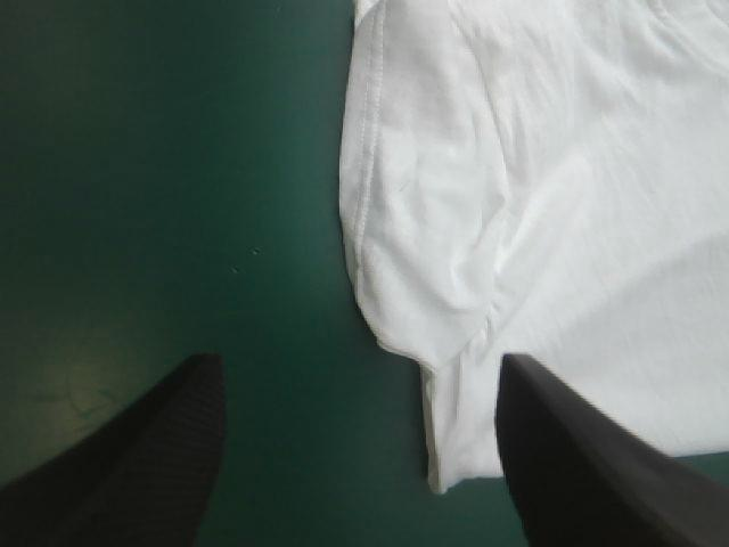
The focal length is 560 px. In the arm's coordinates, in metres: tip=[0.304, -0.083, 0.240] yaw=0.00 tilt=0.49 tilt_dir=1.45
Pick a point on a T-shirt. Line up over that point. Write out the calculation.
T-shirt: at (535, 170)
Going straight down, the gripper lands at: (344, 350)
Error right in the picture: about 0.102 m
Error up in the picture: about 0.089 m
Picture right, in the arm's axes = (cos(yaw), sin(yaw)) = (cos(0.00), sin(0.00)) = (1.000, 0.000)
Picture up, in the arm's axes = (-sin(yaw), cos(yaw)) = (0.000, 1.000)
Move = error right * picture right + error up * picture up = 0.102 * (1.000, 0.000) + 0.089 * (0.000, 1.000) = (0.102, 0.089) m
New position = tip + move = (0.304, -0.083) + (0.102, 0.089) = (0.406, 0.006) m
Length of the move = sqrt(0.102^2 + 0.089^2) = 0.135 m
Lined up before the move (within 0.02 m)? 0.135 >= 0.02, so no
